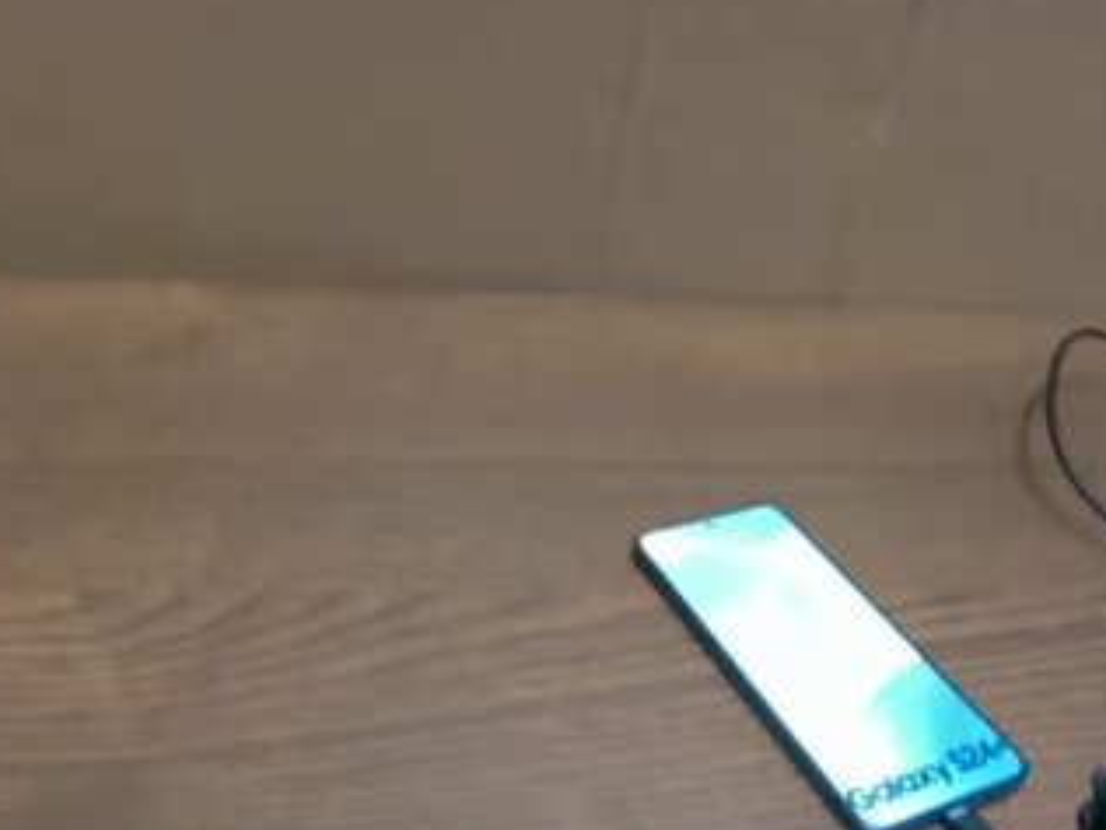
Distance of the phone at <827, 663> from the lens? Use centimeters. About 43.0 cm from the camera.
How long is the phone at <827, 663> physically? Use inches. That's around 6.2 in.
